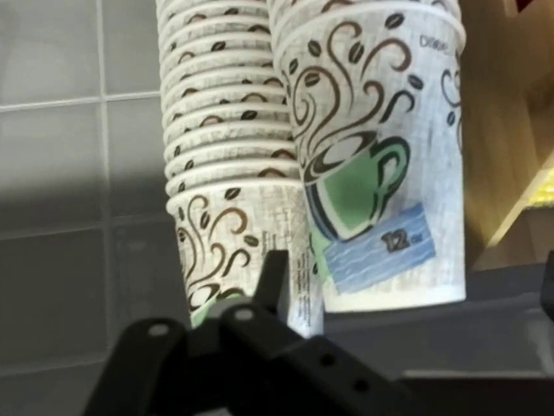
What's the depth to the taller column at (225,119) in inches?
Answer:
9.0 in
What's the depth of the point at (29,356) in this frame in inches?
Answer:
14.7 in
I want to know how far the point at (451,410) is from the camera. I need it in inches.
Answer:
3.3 in
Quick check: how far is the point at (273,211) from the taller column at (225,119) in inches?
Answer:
1.9 in
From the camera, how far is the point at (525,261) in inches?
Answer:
12.2 in
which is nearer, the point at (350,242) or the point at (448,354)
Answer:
The point at (350,242)
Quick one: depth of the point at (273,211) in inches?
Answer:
8.8 in
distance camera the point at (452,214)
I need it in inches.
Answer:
7.2 in
